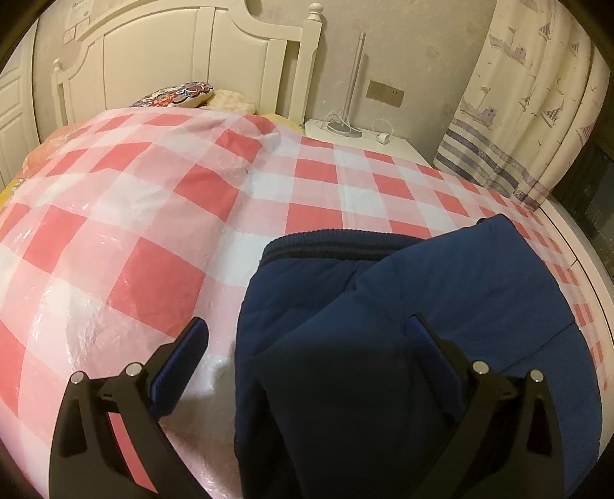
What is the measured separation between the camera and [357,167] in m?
0.34

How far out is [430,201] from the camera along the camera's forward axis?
321mm

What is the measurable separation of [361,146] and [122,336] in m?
0.89

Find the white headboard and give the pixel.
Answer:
[172,49]

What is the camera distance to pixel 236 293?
0.546ft

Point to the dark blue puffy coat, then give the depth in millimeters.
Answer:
(442, 307), 109 millimeters

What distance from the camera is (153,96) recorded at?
2.007 ft

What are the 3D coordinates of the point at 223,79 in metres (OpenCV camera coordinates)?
(-0.353, -0.727, 0.784)

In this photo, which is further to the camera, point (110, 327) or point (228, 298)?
point (228, 298)

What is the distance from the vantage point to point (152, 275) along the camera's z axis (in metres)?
0.13

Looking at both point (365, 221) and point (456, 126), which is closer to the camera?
point (365, 221)

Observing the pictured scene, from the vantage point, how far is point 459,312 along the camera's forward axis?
10.7 centimetres

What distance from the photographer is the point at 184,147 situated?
21.7 cm

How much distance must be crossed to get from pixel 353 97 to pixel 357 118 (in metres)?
0.10

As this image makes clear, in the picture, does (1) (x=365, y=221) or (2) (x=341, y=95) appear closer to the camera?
(1) (x=365, y=221)

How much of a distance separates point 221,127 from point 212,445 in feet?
1.12

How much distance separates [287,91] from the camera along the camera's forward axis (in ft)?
2.84

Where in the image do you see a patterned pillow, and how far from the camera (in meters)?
(172, 94), 0.574 meters

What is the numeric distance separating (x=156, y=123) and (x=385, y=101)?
102.7cm

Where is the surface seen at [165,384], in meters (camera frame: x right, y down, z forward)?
(-0.050, 0.047, 0.063)

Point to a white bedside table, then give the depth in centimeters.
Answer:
[368, 140], 89.4 centimeters
